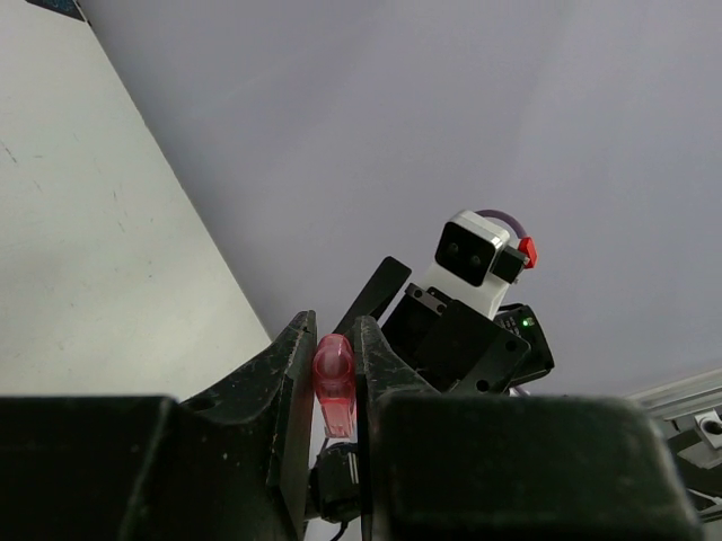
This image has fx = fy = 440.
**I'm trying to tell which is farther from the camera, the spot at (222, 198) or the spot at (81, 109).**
The spot at (222, 198)

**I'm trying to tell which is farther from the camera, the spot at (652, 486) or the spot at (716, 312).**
The spot at (716, 312)

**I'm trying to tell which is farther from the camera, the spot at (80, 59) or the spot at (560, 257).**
The spot at (560, 257)

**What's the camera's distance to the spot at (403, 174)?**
72.0 cm

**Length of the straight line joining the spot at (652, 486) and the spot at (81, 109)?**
67.5 cm

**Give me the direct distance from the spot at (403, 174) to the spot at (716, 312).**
54.1 cm

